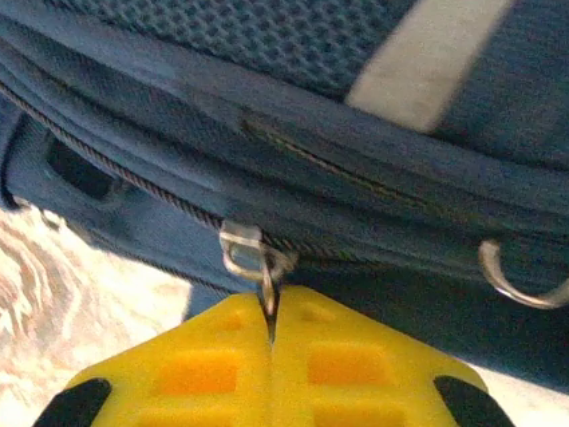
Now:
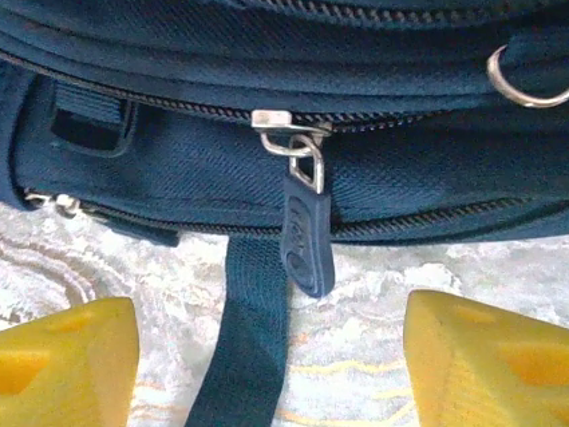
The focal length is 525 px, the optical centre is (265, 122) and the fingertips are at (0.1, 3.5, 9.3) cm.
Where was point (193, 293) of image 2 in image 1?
[141, 304]
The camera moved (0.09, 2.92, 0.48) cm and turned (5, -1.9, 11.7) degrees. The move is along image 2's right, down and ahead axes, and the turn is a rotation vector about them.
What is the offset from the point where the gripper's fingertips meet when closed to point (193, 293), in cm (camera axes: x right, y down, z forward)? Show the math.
Same point in image 1: (141, 304)
Lens distortion: small
Without the rotation = (141, 304) rotated by (-5, 1.9, -11.7) degrees = (200, 376)
Disparity in y = 376 - 293 = 83 px
Pixels from centre = 376 - 122 = 254 px
Depth = (focal length × move down - pixels from centre × move ahead) / disparity = (525 × 2.92 - 254 × 0.48) / 83 = (1533 - 121.92) / 83 = 1411.08 / 83 = 17.0 cm
Right of the camera = (x - centre x) × depth / focal length = (193 - 265) × 17.0 / 525 = -2.3 cm
Down from the camera = (y - centre y) × depth / focal length = (293 - 122) × 17.0 / 525 = 5.5 cm
From the fingertips = (right, down, depth) - fingertips = (-2.3, 5.5, 17.0) - (0.1, 3.5, 9.3) = (-2.4, 2.0, 7.7) cm
Between the fingers? no
